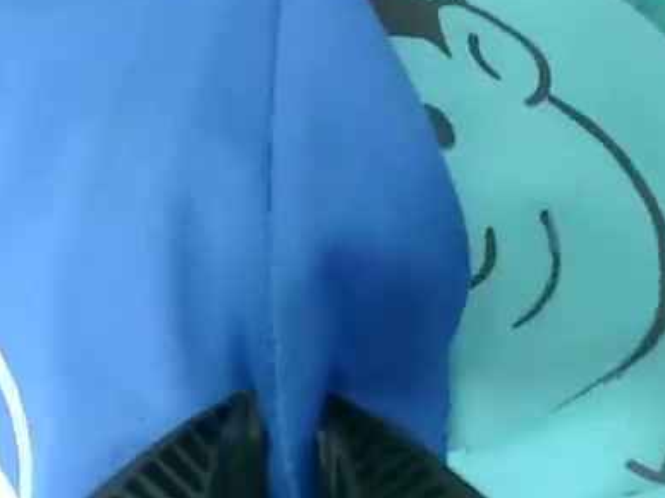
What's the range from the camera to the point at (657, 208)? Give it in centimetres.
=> 14.8 cm
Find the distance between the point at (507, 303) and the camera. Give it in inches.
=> 5.7 in
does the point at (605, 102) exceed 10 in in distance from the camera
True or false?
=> false
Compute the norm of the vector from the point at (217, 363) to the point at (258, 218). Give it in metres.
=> 0.026 m
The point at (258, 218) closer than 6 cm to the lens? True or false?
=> false
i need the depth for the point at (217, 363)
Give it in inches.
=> 5.1 in
